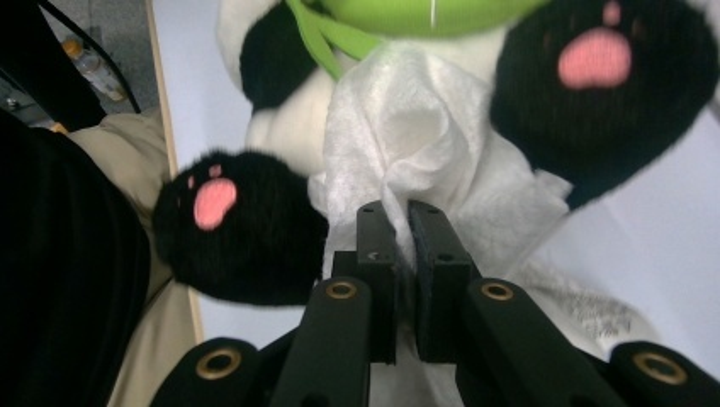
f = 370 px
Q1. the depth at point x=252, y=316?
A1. approx. 193 millimetres

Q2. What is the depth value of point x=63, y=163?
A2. approx. 303 millimetres

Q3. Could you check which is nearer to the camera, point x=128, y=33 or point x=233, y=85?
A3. point x=233, y=85

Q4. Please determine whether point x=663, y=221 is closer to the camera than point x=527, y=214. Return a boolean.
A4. false

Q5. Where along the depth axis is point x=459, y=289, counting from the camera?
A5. approx. 75 millimetres

